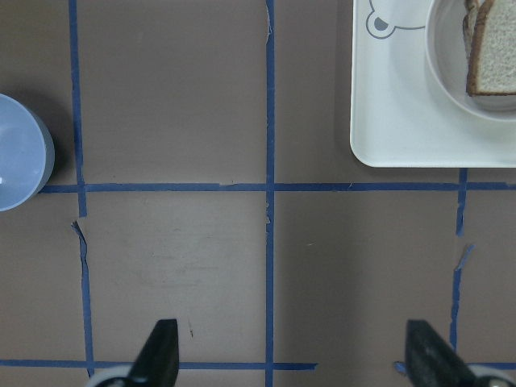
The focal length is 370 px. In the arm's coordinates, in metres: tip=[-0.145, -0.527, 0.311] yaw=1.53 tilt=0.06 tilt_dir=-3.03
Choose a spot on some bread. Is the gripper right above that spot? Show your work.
Bread: at (492, 68)
Spot straight below the gripper: (274, 225)
Offset right in the image ≈ 0.248 m
Offset up in the image ≈ 0.180 m
Image right, in the arm's axes = (cos(yaw), sin(yaw)) = (cos(1.53), sin(1.53)) = (0.041, 0.999)
Image up, in the arm's axes = (-sin(yaw), cos(yaw)) = (-0.999, 0.041)
Move = offset right × image right + offset up × image up = 0.248 × (0.041, 0.999) + 0.180 × (-0.999, 0.041) = (-0.170, 0.255) m
Goal = tip + move = (-0.145, -0.527) + (-0.170, 0.255) = (-0.315, -0.272) m
Distance to move = √((-0.170)² + 0.255²) = 0.306 m
Lined up (within 0.02 m)? 0.306 ≥ 0.02, so no
